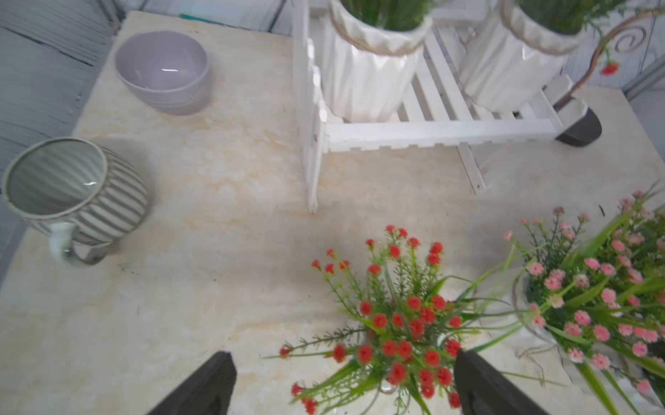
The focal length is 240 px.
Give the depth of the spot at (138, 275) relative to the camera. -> around 28.1 cm
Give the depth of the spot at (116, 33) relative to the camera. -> around 45.6 cm
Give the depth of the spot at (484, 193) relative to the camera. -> around 40.5 cm
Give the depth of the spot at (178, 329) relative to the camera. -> around 26.3 cm
